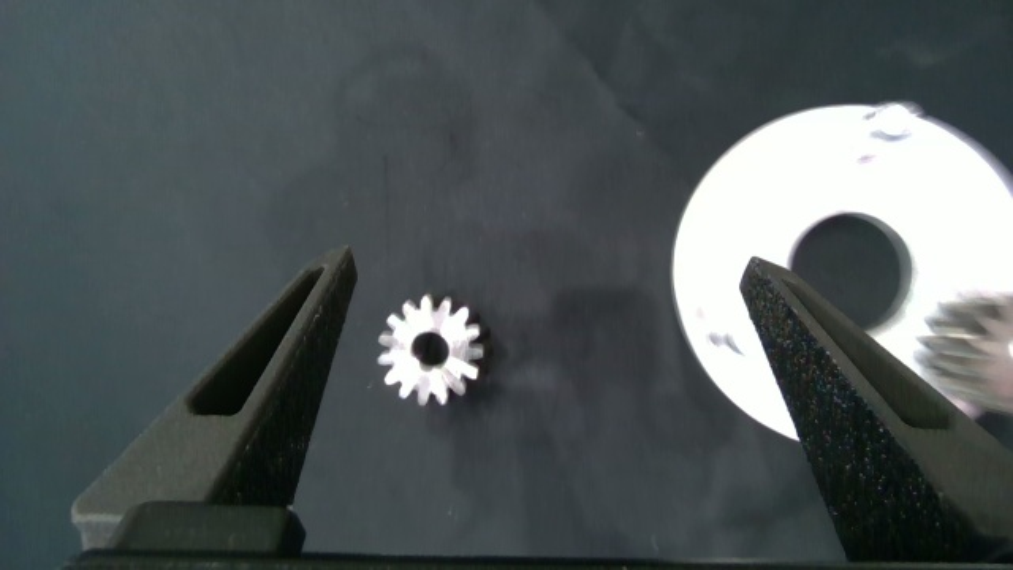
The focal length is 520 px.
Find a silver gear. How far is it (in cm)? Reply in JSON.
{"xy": [428, 379], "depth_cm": 20.4}
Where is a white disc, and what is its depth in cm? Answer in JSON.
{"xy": [874, 163], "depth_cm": 20.1}
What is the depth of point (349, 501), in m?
0.229
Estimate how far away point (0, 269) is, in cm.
24.9
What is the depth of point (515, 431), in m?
0.223
